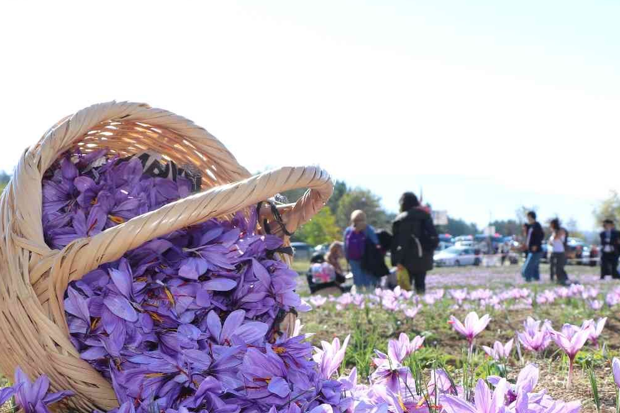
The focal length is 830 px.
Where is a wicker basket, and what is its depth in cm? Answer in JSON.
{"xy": [48, 272], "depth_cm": 53.9}
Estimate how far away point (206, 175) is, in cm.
70.5
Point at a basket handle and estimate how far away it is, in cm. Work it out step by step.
Location: (195, 214)
Endpoints: (46, 264), (328, 174)
Size in pixels = √((328 - 46)² + (264 - 174)²) = 296 px
Actual size ≈ 18.8 cm
Distance = focal length · actual size / size in pixels = 830 · 18.8 / 296 = 52.7 cm
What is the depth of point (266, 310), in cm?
63.7
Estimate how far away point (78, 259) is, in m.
0.53
